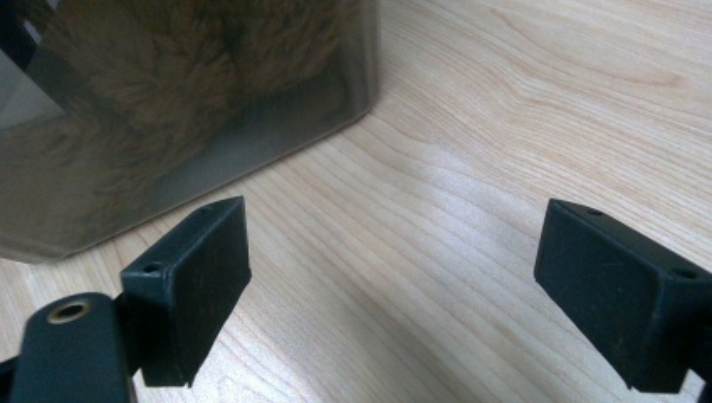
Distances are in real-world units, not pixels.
Input: How far from pixel (657, 158) is pixel (71, 98)?
Output: ~21.5 cm
Input: I want to know how far pixel (430, 224) is from the camera.
Output: ~15.0 cm
Input: Is pixel (46, 83) more remote from the camera than pixel (573, 210)? Reply YES or NO.
Output: YES
Input: Estimate the distance that separates pixel (29, 281) and pixel (430, 224).
Output: ~18.6 cm
Input: Given 7 cm, is pixel (309, 257) nearer the camera than that? Reply YES or NO.
Output: NO
Input: Which is the more faraway one, pixel (29, 281) or pixel (71, 98)?
Output: Pixel (29, 281)
